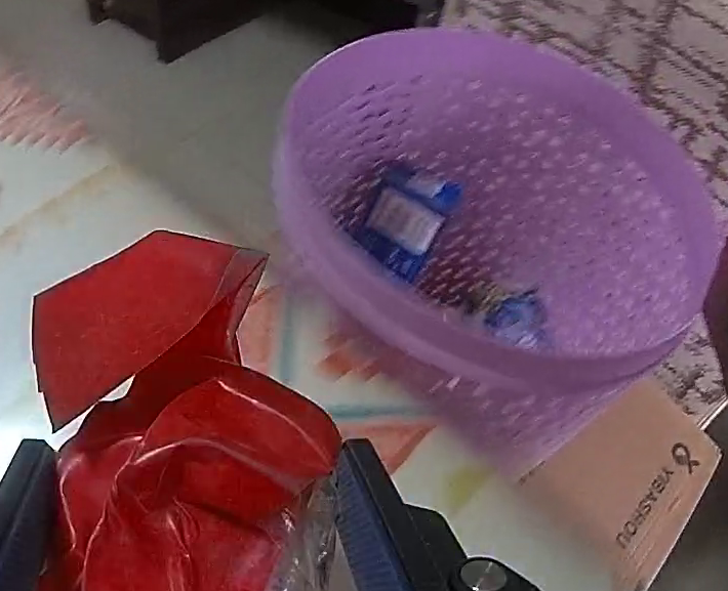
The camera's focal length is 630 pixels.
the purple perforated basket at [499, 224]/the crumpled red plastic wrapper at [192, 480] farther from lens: purple perforated basket
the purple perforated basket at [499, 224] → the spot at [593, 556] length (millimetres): 259
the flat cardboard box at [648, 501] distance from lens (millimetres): 455
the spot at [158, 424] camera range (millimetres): 108
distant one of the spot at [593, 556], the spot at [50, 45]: spot at [50, 45]
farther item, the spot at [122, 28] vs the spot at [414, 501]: spot at [122, 28]
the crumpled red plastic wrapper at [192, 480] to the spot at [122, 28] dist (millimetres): 1836
